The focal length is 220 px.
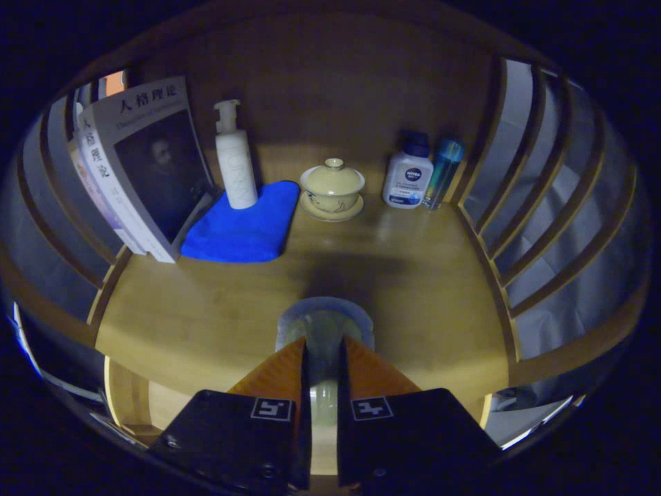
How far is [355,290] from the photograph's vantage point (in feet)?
0.756

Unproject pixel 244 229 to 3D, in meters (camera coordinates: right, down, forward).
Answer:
(-0.108, -0.028, 0.264)

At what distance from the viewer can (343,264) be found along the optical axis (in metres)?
0.254

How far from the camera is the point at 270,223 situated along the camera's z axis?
10.78 inches

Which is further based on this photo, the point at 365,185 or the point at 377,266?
the point at 365,185

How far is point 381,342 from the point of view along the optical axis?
0.622 feet

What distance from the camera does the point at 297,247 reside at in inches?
10.61

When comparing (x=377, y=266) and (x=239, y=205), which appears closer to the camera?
(x=377, y=266)

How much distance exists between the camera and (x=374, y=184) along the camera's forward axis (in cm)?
32.8

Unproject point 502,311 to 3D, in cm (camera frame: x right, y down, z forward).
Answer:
(20.9, 8.7, 19.6)

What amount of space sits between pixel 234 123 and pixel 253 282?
234 mm

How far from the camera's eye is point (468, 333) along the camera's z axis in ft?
0.620

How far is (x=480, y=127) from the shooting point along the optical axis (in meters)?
0.213

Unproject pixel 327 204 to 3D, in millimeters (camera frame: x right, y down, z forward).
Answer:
(-4, -62, 273)

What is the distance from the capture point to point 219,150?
0.238 metres

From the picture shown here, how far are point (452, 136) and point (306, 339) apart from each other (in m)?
0.334

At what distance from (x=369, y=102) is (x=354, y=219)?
189 mm

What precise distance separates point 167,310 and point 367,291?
0.768 ft

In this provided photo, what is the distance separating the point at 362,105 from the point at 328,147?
0.288ft

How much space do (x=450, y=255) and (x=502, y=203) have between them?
0.111 m

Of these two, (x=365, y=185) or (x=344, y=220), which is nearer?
(x=344, y=220)
